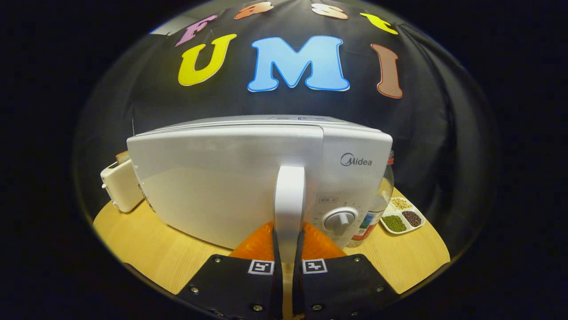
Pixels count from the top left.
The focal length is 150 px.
1. Find the real distance, not the image one, between the white microwave @ 222,177 and the round control knob @ 340,220. Report lengths in metres.
0.129 metres.
2. Depth to the round control knob @ 340,220, please. Report lengths in metres.
0.135 metres.
3. Please estimate how far the white vertical door handle @ 290,195 lies from the point at 395,235. Report lengths in metres.
0.327 metres.
4. When you look at this picture and think about how far things are from the camera, which would you say is nearer, the white vertical door handle @ 290,195 or the white microwave @ 222,177?
The white vertical door handle.
5. Estimate how far from the lens the point at 395,235 is. Report lengths in metres.
0.233 metres.
6. Which is the far one, the point at 303,149 or the point at 264,71?
The point at 264,71.
